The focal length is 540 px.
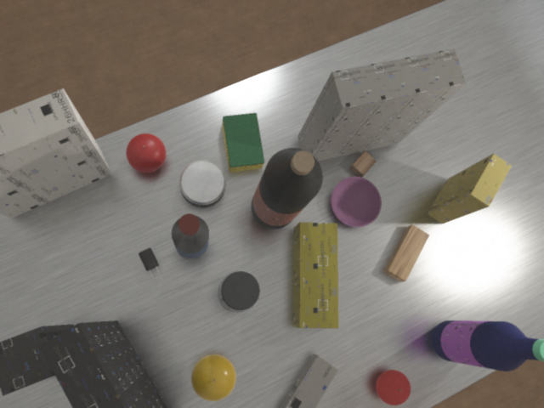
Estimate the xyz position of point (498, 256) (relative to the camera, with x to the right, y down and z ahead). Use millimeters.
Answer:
(448, 103, 1069)

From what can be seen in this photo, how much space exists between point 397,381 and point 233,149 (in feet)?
1.66

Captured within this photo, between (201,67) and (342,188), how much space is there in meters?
0.94

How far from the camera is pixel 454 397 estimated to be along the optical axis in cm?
168.2

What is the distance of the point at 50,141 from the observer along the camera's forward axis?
0.75 meters

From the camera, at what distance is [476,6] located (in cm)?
117.9

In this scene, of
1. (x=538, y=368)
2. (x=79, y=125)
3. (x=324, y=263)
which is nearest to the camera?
(x=79, y=125)

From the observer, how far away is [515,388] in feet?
5.62

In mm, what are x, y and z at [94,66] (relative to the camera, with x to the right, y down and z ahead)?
(-574, -444, 1750)

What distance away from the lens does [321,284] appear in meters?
0.95

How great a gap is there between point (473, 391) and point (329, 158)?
1.06 meters

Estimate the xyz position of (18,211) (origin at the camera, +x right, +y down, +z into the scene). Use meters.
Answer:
(-0.446, 0.013, 0.949)

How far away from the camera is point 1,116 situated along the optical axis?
726 millimetres

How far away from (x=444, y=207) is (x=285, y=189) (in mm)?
373

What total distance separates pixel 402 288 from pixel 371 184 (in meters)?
0.21

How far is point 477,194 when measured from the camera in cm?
89.7

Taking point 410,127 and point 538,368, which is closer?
point 410,127

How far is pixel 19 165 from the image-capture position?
77.2cm

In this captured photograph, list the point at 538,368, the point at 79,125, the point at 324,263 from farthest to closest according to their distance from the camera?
the point at 538,368 > the point at 324,263 > the point at 79,125

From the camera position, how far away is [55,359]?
0.64m

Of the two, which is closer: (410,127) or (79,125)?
(79,125)

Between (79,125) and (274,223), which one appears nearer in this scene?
(79,125)

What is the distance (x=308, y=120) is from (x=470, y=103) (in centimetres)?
39.2
